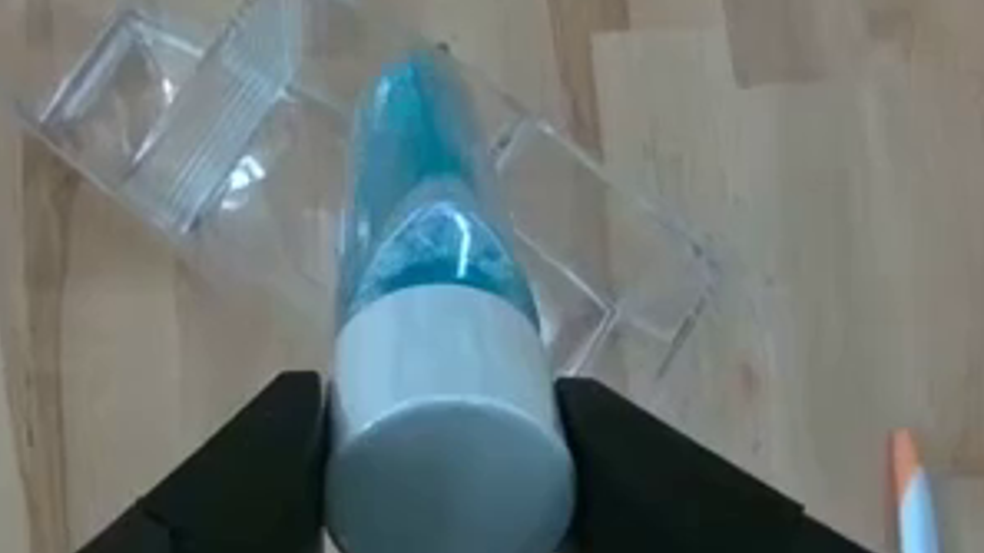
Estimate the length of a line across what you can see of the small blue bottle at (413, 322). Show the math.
Physical size: about 1.9 cm
Opposite edges: (339, 322), (538, 322)
Size in the image = 538 - 339 = 199 px
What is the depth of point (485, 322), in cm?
10.1
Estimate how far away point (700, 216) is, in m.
0.323
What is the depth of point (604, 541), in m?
0.086
